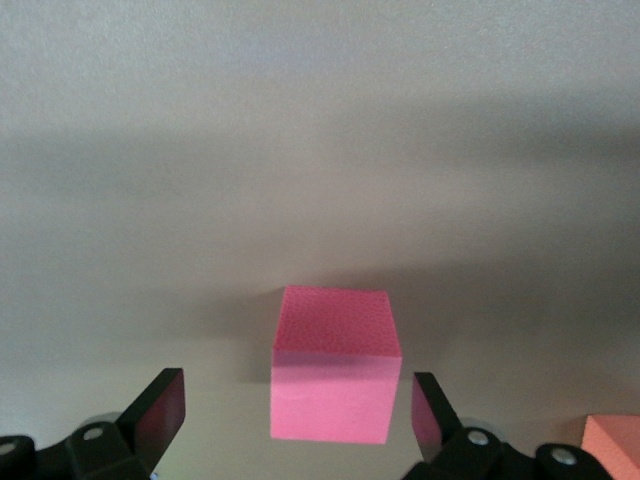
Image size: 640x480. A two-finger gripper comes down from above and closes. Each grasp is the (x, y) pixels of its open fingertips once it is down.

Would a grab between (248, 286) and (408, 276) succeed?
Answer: No

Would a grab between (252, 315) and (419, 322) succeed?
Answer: Yes

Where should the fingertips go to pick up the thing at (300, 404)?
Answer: [[258, 354], [406, 362]]

